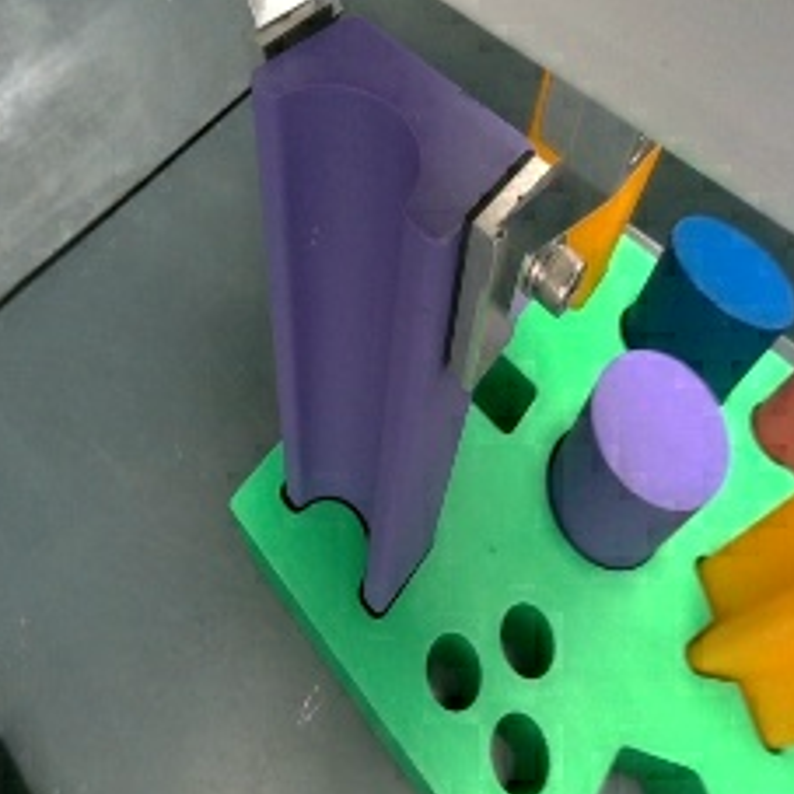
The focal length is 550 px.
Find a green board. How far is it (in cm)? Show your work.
Pixel: (589, 680)
Endpoints: (375, 727), (792, 478)
Size in pixels = √((792 - 375)² + (727 - 478)²) = 486 px
Physical size ≈ 20.5 cm
Distance from the camera = focal length × physical size / size in pixels = 550 × 20.5 / 486 = 23.2 cm
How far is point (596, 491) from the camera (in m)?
0.207
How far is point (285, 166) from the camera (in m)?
0.145
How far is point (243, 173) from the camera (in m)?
0.392
